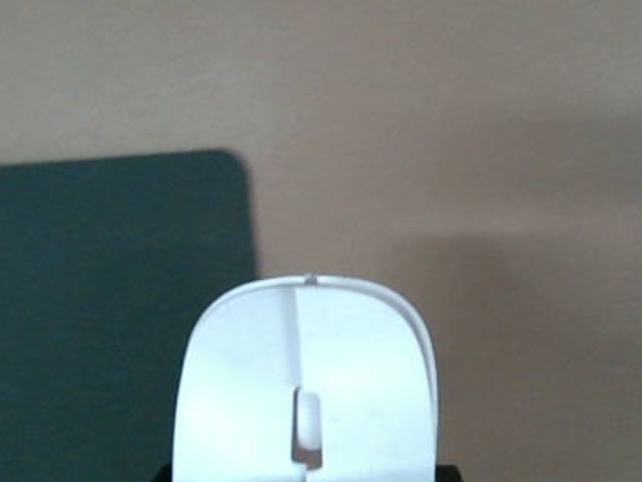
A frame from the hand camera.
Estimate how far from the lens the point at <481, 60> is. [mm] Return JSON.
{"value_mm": 224}
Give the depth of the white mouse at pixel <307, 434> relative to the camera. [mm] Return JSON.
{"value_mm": 133}
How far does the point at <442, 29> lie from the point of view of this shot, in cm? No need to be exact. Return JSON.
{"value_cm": 22}
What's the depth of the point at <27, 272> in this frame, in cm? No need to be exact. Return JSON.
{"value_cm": 26}
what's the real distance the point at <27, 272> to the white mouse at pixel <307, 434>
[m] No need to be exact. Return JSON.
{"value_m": 0.17}
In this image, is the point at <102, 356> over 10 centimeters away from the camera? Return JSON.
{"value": true}
